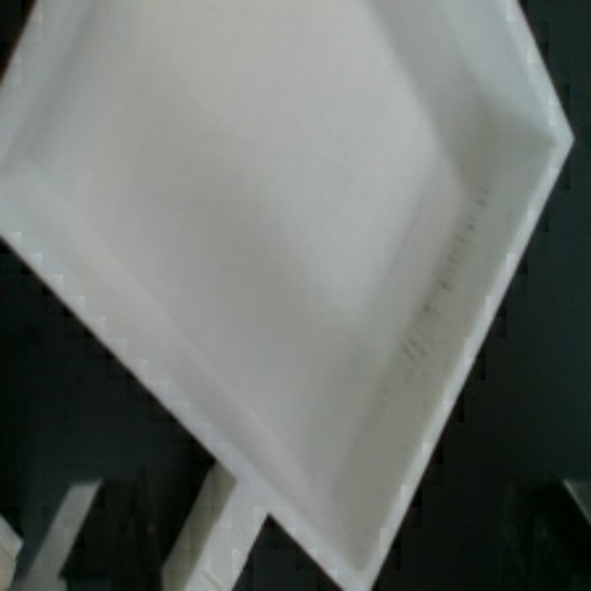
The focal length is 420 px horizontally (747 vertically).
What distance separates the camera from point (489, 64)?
0.121m

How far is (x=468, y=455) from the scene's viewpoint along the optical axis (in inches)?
11.35

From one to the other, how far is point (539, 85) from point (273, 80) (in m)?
0.072

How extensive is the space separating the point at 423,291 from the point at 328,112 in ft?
0.154

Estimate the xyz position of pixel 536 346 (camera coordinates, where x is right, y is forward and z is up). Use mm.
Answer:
(167, 294, -22)

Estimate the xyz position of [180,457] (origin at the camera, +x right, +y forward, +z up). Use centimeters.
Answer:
(-6.5, 22.7, -5.1)

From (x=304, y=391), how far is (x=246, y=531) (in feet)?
0.322

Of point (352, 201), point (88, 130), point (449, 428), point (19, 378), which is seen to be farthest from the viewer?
point (449, 428)

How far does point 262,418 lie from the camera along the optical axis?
0.128m

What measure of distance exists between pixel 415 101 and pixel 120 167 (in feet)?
0.279

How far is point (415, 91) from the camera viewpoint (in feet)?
0.417

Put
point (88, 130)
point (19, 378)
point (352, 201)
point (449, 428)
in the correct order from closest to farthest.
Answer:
point (88, 130), point (352, 201), point (19, 378), point (449, 428)

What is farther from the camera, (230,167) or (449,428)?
(449,428)

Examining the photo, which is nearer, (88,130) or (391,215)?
(88,130)

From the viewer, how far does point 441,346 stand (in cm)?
12.7

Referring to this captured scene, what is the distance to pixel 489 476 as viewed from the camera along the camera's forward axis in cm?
29.9

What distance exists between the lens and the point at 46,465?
206mm

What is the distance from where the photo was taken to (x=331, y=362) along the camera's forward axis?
5.24 inches

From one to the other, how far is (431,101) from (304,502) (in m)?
0.078

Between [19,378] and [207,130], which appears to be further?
[19,378]

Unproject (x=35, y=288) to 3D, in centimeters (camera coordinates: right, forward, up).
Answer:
(-12.2, 19.3, 0.1)

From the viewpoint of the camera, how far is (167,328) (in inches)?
4.48

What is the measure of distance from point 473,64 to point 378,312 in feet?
0.167
